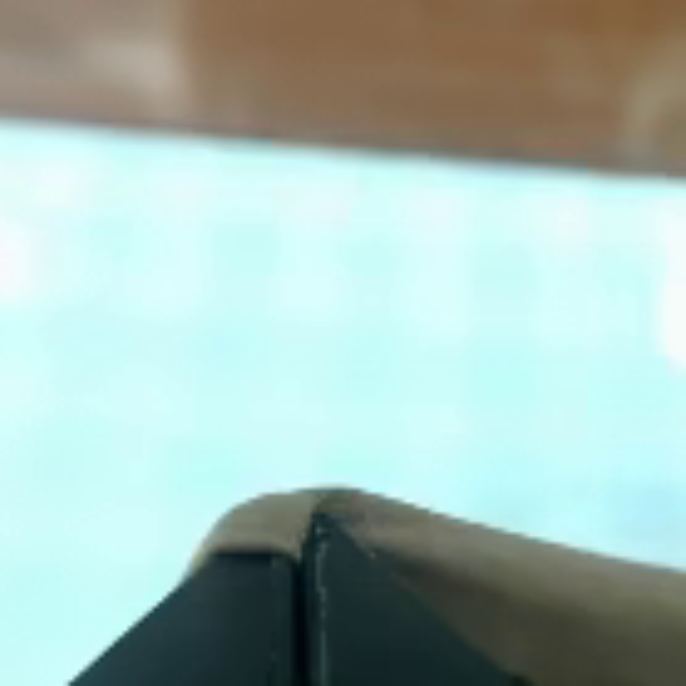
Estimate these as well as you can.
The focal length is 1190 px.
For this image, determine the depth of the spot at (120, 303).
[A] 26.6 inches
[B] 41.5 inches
[A] 26.6 inches
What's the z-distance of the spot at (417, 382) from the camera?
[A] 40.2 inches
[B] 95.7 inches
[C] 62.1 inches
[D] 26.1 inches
[D] 26.1 inches
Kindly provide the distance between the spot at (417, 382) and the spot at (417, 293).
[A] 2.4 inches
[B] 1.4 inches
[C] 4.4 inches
[A] 2.4 inches
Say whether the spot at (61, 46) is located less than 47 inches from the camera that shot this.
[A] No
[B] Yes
[B] Yes
